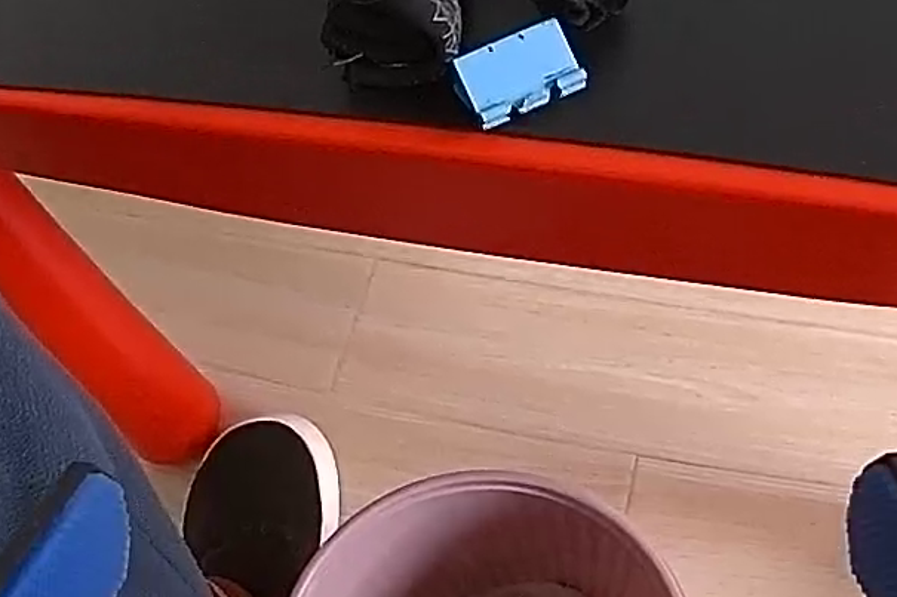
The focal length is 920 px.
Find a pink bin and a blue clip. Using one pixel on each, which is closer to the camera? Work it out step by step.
Pink bin: at (461, 534), depth ≈ 50.9 cm
Blue clip: at (501, 79), depth ≈ 24.2 cm
Comparison: 24.2 < 50.9
Answer: blue clip
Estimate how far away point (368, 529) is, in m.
0.455
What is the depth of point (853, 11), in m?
0.254
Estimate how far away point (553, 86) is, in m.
0.244
